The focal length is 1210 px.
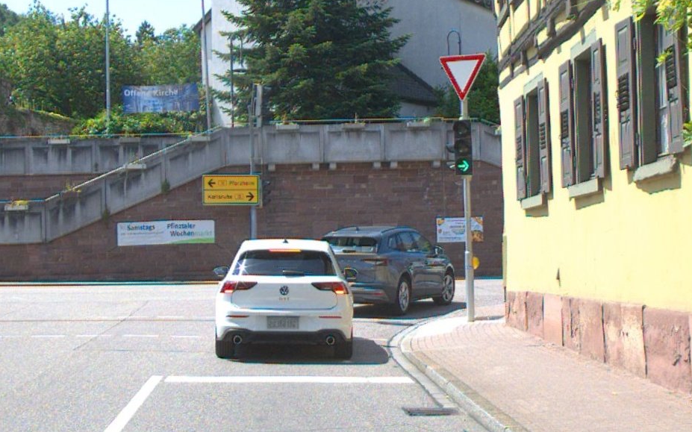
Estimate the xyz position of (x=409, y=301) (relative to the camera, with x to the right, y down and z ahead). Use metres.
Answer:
(1.19, 1.55, 22.83)

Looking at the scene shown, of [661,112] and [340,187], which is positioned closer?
[661,112]

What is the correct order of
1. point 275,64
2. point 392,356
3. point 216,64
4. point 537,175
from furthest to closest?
point 216,64, point 275,64, point 537,175, point 392,356

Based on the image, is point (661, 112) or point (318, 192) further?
point (318, 192)

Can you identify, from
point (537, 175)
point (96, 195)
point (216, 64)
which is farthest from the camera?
point (216, 64)

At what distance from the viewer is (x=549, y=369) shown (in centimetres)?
1237

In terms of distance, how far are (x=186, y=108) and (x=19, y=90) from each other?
53.2 ft

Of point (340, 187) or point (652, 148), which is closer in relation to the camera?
point (652, 148)

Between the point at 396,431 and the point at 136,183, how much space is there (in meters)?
34.9

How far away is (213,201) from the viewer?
42937mm

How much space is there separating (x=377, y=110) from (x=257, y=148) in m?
7.58

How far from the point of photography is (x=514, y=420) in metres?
9.43

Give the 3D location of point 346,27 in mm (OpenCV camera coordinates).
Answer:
(-3, -7517, 50396)

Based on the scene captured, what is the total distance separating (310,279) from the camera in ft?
48.0

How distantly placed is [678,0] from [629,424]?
373 cm

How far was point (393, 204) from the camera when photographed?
145ft

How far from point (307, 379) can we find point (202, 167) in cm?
3134

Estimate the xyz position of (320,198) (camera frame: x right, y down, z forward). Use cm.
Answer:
(-94, -62, 4392)

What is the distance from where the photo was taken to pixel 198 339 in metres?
17.6

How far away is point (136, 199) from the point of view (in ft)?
142

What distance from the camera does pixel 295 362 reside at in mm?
14537

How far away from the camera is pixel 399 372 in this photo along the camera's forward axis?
44.2 ft

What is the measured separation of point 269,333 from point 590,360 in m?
3.87
